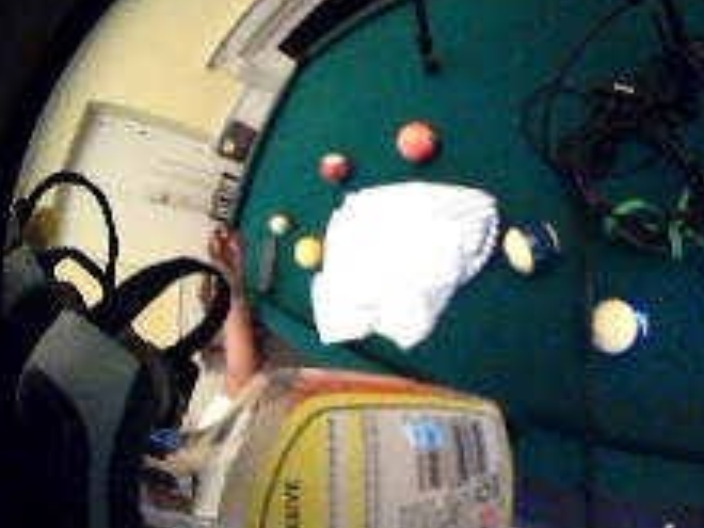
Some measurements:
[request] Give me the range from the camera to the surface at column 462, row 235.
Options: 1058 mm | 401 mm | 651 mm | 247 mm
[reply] 247 mm
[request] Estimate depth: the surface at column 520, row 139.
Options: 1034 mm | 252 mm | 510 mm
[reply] 252 mm
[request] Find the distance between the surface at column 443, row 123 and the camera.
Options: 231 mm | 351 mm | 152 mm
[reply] 351 mm
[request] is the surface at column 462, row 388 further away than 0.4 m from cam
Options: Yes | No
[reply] No
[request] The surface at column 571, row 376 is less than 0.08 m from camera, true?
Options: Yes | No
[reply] No
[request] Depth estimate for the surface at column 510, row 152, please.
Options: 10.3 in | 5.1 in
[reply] 10.3 in
